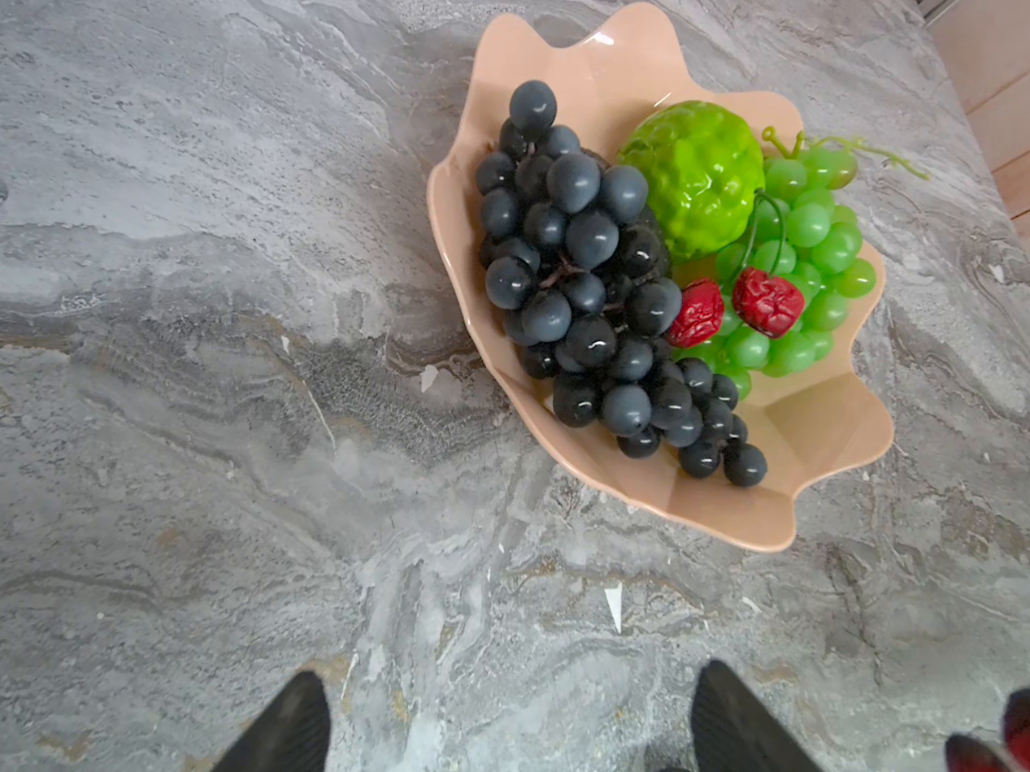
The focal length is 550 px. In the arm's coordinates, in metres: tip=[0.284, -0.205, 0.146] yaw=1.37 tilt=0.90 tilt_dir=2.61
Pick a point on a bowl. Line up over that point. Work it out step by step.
Bowl: pixel (588, 59)
Spot straight below the gripper: (371, 652)
Error right in the picture ~ 0.079 m
Error up in the picture ~ 0.259 m
Picture right, in the arm's axes = (cos(yaw), sin(yaw)) = (cos(1.37), sin(1.37)) = (0.199, 0.980)
Picture up, in the arm's axes = (-sin(yaw), cos(yaw)) = (-0.980, 0.199)
Move = error right * picture right + error up * picture up = 0.079 * (0.199, 0.980) + 0.259 * (-0.980, 0.199) = (-0.238, 0.129) m
Target = tip + move = (0.284, -0.205) + (-0.238, 0.129) = (0.046, -0.076) m
Length of the move = sqrt((-0.238)**2 + 0.129**2) = 0.271 m
Lined up to begin with (within 0.02 m)? 0.271 >= 0.02, so no
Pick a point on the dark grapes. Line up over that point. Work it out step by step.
Dark grapes: pixel (588, 287)
Spot straight below the gripper: (371, 652)
Error right in the picture ~ 0.056 m
Error up in the picture ~ 0.116 m
Picture right, in the arm's axes = (cos(yaw), sin(yaw)) = (cos(1.37), sin(1.37)) = (0.199, 0.980)
Picture up, in the arm's axes = (-sin(yaw), cos(yaw)) = (-0.980, 0.199)
Move = error right * picture right + error up * picture up = 0.056 * (0.199, 0.980) + 0.116 * (-0.980, 0.199) = (-0.103, 0.078) m
Target = tip + move = (0.284, -0.205) + (-0.103, 0.078) = (0.181, -0.127) m
Length of the move = sqrt((-0.103)**2 + 0.078**2) = 0.129 m
Lined up to begin with (within 0.02 m)? 0.129 >= 0.02, so no
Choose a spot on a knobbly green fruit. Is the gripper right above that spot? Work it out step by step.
Knobbly green fruit: pixel (692, 175)
Spot straight below the gripper: (371, 652)
Error right in the picture ~ 0.118 m
Error up in the picture ~ 0.187 m
Picture right, in the arm's axes = (cos(yaw), sin(yaw)) = (cos(1.37), sin(1.37)) = (0.199, 0.980)
Picture up, in the arm's axes = (-sin(yaw), cos(yaw)) = (-0.980, 0.199)
Move = error right * picture right + error up * picture up = 0.118 * (0.199, 0.980) + 0.187 * (-0.980, 0.199) = (-0.160, 0.153) m
Target = tip + move = (0.284, -0.205) + (-0.160, 0.153) = (0.124, -0.052) m
Length of the move = sqrt((-0.160)**2 + 0.153**2) = 0.221 m
Lined up (within 0.02 m)? 0.221 >= 0.02, so no
